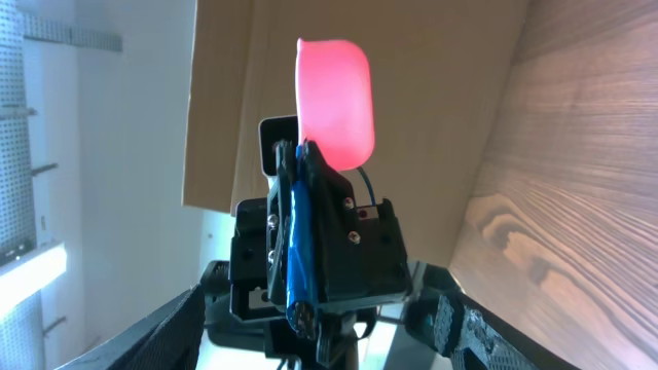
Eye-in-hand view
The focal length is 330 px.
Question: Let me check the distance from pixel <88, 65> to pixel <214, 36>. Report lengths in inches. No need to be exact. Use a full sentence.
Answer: The vector from pixel <88, 65> to pixel <214, 36> has a length of 80 inches.

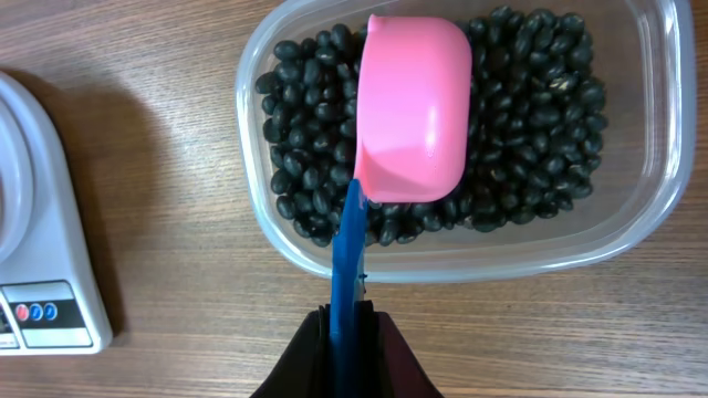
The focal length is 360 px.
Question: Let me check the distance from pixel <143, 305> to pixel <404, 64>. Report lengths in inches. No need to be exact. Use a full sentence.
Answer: The vector from pixel <143, 305> to pixel <404, 64> has a length of 10 inches.

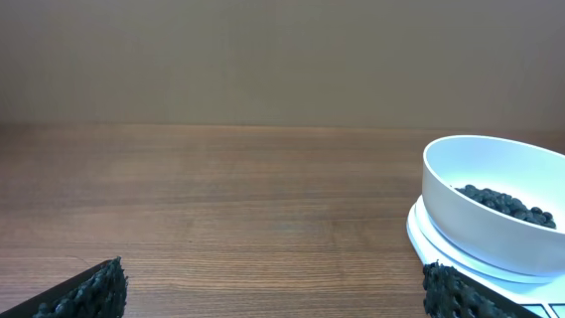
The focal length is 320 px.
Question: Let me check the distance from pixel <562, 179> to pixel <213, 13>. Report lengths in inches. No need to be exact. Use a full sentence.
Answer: The vector from pixel <562, 179> to pixel <213, 13> has a length of 20 inches.

